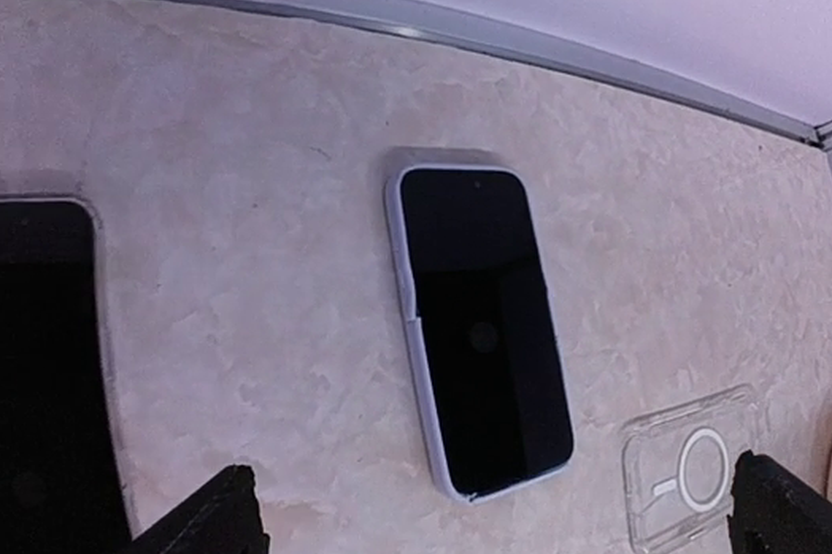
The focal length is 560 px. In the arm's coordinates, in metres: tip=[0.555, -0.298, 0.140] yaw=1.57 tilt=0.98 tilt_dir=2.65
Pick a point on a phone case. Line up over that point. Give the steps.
Phone case: pixel (394, 200)
Spot straight below the gripper: (300, 459)
Gap right in the image ≈ 0.032 m
Gap up in the image ≈ 0.109 m
Image right, in the arm's axes = (cos(yaw), sin(yaw)) = (cos(1.57), sin(1.57)) = (0.001, 1.000)
Image up, in the arm's axes = (-sin(yaw), cos(yaw)) = (-1.000, 0.001)
Move = gap right · image right + gap up · image up = 0.032 · (0.001, 1.000) + 0.109 · (-1.000, 0.001) = (-0.109, 0.032) m
Target = tip + move = (0.555, -0.298) + (-0.109, 0.032) = (0.446, -0.266) m
Length of the move = √((-0.109)² + 0.032²) = 0.114 m
Lined up before moving (within 0.02 m)? 0.114 ≥ 0.02, so no
